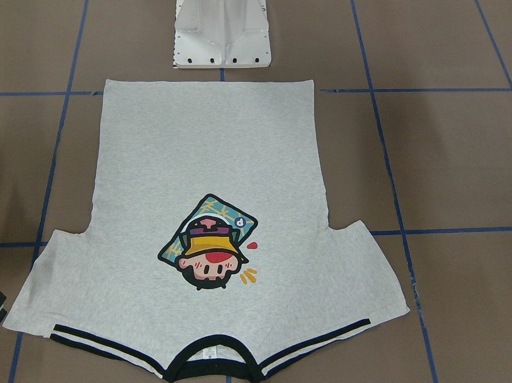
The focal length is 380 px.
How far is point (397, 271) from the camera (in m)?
0.81
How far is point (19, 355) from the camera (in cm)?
72.2
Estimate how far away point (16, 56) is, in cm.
101.6
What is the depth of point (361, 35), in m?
1.11
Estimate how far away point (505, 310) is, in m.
0.79
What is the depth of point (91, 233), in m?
0.81
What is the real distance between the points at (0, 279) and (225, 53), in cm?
74.1
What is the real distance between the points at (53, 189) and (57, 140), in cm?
13.3
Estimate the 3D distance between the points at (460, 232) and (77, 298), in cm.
83.7
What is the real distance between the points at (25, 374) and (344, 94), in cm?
94.9
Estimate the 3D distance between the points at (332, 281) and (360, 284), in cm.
5.9
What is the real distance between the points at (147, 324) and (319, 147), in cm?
55.7
